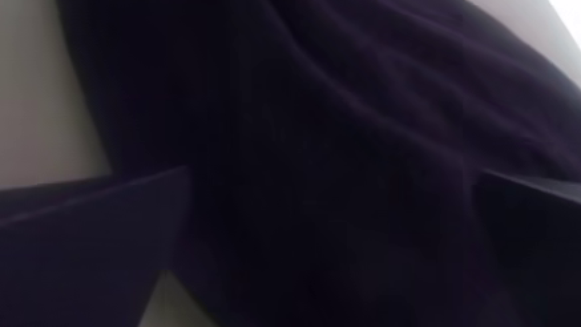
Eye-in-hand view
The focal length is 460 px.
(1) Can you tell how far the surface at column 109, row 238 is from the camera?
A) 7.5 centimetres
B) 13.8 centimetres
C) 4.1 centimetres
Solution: A) 7.5 centimetres
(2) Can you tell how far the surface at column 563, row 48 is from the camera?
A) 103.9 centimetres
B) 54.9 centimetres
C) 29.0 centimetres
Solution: C) 29.0 centimetres
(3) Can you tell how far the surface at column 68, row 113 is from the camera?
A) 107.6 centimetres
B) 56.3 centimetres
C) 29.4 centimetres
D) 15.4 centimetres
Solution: D) 15.4 centimetres
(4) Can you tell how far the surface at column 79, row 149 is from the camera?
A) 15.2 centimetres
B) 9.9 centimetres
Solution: A) 15.2 centimetres
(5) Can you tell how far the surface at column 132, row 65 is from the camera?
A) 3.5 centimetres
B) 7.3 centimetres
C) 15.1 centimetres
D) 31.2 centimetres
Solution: C) 15.1 centimetres
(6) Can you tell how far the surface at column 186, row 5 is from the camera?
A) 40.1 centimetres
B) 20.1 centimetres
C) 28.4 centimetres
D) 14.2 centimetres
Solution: D) 14.2 centimetres
